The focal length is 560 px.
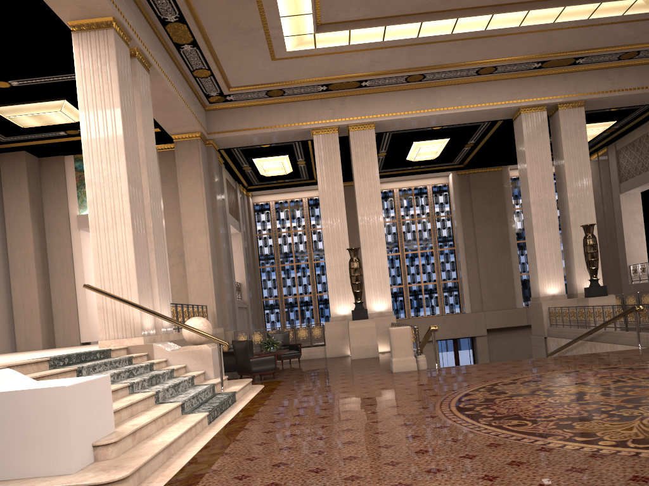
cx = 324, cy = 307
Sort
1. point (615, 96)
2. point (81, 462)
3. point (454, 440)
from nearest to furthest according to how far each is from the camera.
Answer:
point (81, 462) → point (454, 440) → point (615, 96)

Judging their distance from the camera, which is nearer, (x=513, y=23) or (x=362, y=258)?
(x=513, y=23)

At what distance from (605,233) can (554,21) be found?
1083 cm

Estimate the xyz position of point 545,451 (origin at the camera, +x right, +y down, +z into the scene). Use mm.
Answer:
(1619, 1061, 4092)

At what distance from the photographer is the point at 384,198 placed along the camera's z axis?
22833mm

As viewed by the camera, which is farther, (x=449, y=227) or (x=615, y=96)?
(x=449, y=227)

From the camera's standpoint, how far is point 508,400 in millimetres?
6290

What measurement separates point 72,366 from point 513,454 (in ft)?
17.1

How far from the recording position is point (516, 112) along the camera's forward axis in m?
15.7

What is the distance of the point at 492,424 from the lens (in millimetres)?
5165

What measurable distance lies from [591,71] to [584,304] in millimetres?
6534

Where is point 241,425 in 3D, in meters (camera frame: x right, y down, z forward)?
(-0.94, 1.35, 6.33)

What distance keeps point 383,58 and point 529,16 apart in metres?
3.39

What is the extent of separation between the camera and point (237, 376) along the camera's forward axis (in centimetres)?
1179

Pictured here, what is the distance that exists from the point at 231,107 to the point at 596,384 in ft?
40.3

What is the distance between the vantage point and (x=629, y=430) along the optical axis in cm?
449

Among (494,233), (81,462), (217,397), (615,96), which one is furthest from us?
(494,233)

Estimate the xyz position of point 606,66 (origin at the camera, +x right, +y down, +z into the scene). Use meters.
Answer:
(7.69, -6.55, 15.20)

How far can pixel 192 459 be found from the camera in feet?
16.1

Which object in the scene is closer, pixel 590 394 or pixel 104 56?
pixel 590 394

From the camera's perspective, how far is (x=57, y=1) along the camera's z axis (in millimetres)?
8564

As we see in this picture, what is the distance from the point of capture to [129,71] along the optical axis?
32.0ft

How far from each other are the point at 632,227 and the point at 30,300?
64.9ft
